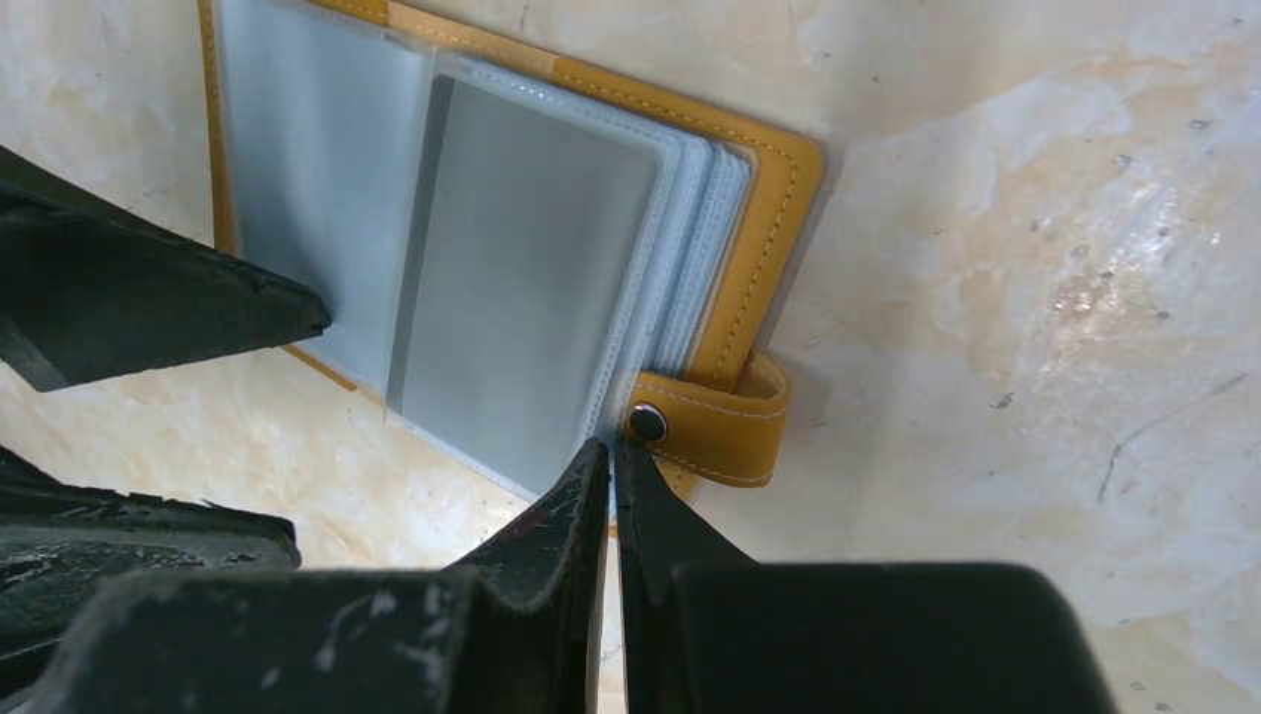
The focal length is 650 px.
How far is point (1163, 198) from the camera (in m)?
0.10
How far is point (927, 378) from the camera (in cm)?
12.4
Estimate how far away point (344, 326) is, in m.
0.18
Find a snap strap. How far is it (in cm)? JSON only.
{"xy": [714, 424], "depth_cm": 13.2}
